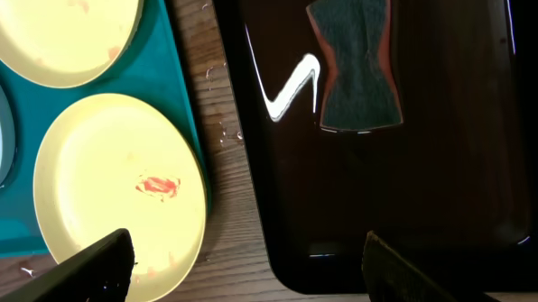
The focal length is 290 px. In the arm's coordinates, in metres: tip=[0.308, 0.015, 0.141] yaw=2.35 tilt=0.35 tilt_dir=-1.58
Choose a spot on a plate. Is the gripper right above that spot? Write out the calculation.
Plate: pixel (117, 180)
Spot straight below the gripper: (292, 151)
Error right in the picture ≈ -0.162 m
Error up in the picture ≈ -0.039 m
Picture right, in the arm's axes = (cos(yaw), sin(yaw)) = (cos(2.35), sin(2.35)) = (-0.703, 0.711)
Picture up, in the arm's axes = (-sin(yaw), cos(yaw)) = (-0.711, -0.703)
Move = error right * picture right + error up * picture up = -0.162 * (-0.703, 0.711) + (-0.039) * (-0.711, -0.703) = (0.142, -0.088) m
Target = tip + move = (0.308, 0.015) + (0.142, -0.088) = (0.450, -0.073) m
Length of the move = sqrt(0.142^2 + (-0.088)^2) = 0.167 m
Lined up (within 0.02 m)? 0.167 >= 0.02, so no
